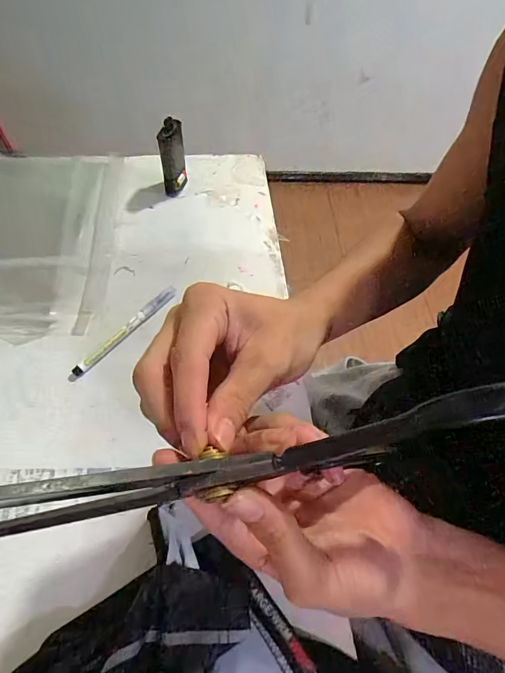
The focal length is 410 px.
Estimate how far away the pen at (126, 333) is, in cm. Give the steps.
Edge pixels: (68, 379), (174, 288)
Physical span parallel to the image plane ≈ 14.9 cm
Apparent span = √((174 − 68)² + (379 − 288)²) = 140 px
Distance = focal length × physical span / apparent span = 410 × 14.9 / 140 = 43.6 cm
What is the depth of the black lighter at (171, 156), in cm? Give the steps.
Edge pixels: (167, 116), (176, 196)
Physical span parallel to the image plane ≈ 10.2 cm
Apparent span = √((176 − 167)² + (196 − 116)²) = 81 px
Distance = focal length × physical span / apparent span = 410 × 10.2 / 81 = 51.6 cm
